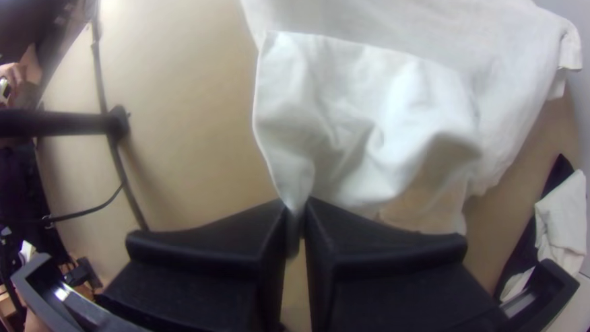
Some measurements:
distance the surface at x=221, y=147 and the surface at x=136, y=182
[A] 8.2 cm
[B] 14.3 cm
Answer: B
depth of the surface at x=136, y=182
[A] 123.3 cm
[B] 26.0 cm
[C] 56.6 cm
[D] 11.9 cm
Answer: B
How far into the scene is the surface at x=378, y=25, counting from the camera?
[A] 10.9 cm
[B] 36.8 cm
[C] 20.0 cm
Answer: C
Compute the norm of the vector from the surface at x=304, y=302 to the surface at x=378, y=25.
[A] 19.7 cm
[B] 96.8 cm
[C] 57.0 cm
[D] 33.5 cm
Answer: D
Say how far the surface at x=190, y=118 is from the surface at x=143, y=47.
[A] 4.4 cm
[B] 13.8 cm
[C] 2.5 cm
[D] 7.8 cm
Answer: B
Camera-to-surface at x=221, y=147 range?
[A] 70.1 cm
[B] 119.8 cm
[C] 41.0 cm
[D] 24.0 cm
Answer: D
Find the depth of the surface at x=304, y=302.
[A] 49.1 cm
[B] 7.0 cm
[C] 13.4 cm
[D] 25.7 cm
Answer: D
Is the surface at x=201, y=133 less than 50 cm out from the lens?
[A] No
[B] Yes
Answer: B
